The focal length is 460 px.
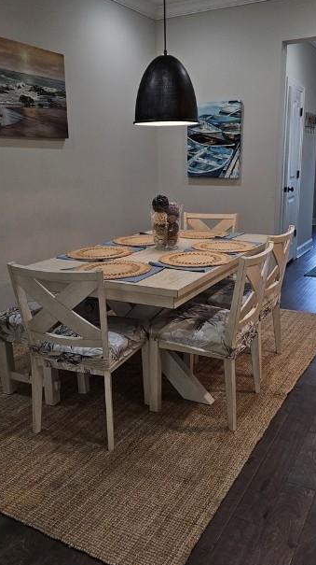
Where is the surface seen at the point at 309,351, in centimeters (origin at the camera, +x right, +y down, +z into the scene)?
(105, 48, 318)

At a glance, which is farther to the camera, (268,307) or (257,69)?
(257,69)

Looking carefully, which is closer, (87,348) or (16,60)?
(87,348)

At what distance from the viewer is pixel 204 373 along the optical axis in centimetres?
290

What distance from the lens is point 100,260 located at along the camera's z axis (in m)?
2.55

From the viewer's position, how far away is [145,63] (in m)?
4.48

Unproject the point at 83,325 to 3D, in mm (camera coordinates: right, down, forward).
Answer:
(-321, 184, 1982)

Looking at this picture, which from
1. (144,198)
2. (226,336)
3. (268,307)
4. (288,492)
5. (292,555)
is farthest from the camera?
(144,198)

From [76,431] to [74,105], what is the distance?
2539mm

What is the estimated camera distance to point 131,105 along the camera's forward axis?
4331 mm

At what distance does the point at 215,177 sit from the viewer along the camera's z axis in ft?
14.9

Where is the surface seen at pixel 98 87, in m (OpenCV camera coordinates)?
(-0.51, -1.67, 3.87)

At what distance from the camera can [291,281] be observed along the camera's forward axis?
498cm

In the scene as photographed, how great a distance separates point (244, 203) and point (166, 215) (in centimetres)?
197

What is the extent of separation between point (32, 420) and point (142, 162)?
299 cm

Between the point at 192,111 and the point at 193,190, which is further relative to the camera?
the point at 193,190

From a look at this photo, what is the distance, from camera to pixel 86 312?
257 centimetres

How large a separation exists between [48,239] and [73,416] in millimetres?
1586

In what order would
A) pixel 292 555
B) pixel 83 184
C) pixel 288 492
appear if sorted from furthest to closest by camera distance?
pixel 83 184 > pixel 288 492 > pixel 292 555

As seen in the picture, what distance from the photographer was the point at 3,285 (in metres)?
3.22

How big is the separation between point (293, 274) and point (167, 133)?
2.15 metres

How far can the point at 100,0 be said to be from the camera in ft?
12.4

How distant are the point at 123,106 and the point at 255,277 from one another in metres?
2.64
